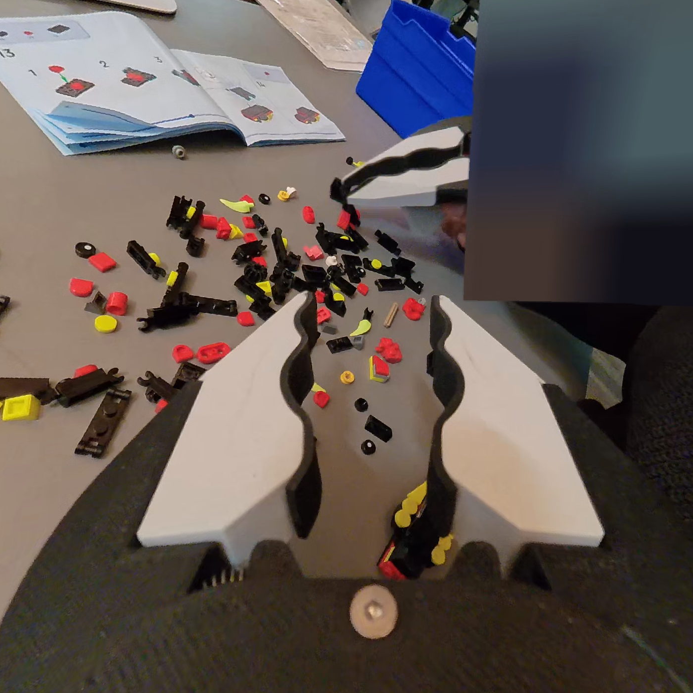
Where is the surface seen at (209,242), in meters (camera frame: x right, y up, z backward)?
(-0.079, 0.063, -0.245)

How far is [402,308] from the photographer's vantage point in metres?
0.307

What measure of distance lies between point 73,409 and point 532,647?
173 mm

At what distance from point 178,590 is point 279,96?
430 millimetres

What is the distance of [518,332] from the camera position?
380 mm

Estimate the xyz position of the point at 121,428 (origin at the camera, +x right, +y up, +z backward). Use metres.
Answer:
(-0.088, -0.032, -0.169)

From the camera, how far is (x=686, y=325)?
24.2cm

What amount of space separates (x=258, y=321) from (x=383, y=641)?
0.197 metres

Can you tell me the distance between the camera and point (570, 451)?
0.242 feet

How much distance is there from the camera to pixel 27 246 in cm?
19.1

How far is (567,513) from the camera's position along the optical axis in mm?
64

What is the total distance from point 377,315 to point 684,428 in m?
0.192

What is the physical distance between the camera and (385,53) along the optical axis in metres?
0.453

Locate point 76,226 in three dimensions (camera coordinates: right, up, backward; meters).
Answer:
(-0.130, 0.060, -0.208)

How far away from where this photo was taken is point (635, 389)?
26.2 cm

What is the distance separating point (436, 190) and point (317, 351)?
0.464 feet

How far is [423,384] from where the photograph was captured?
0.273m
